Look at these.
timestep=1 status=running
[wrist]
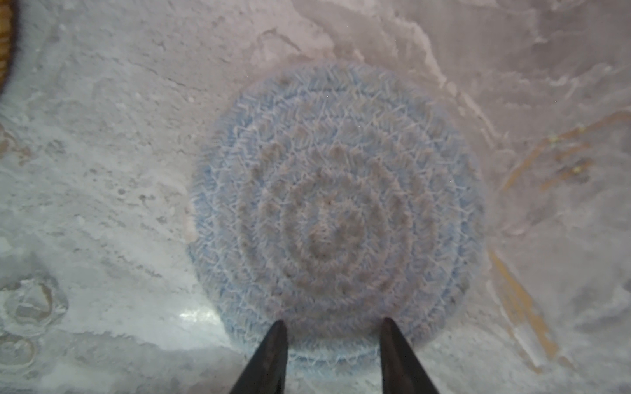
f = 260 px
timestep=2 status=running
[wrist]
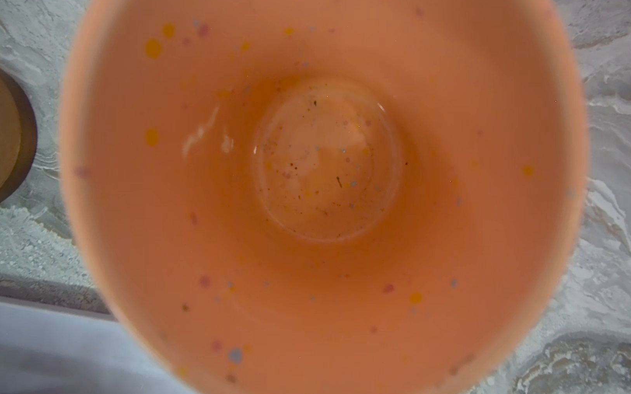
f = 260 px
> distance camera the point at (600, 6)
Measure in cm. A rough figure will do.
20cm
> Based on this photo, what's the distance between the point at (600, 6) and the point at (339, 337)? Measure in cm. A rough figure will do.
32cm
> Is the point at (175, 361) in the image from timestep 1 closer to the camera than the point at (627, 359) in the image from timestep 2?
yes
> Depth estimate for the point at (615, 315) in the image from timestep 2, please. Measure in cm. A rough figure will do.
20cm
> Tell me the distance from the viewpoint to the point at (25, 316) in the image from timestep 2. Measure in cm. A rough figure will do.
21cm
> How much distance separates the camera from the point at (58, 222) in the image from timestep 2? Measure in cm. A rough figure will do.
21cm
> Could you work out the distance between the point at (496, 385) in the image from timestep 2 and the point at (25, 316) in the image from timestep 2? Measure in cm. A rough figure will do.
37cm
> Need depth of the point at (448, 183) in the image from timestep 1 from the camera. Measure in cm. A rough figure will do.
9cm
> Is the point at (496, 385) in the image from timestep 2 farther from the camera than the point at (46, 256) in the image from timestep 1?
yes
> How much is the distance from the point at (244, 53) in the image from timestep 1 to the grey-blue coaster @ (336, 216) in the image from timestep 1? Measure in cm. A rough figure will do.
6cm
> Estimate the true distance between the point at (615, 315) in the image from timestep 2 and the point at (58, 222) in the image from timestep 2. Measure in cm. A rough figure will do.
45cm
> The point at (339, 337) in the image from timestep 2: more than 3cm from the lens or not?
yes
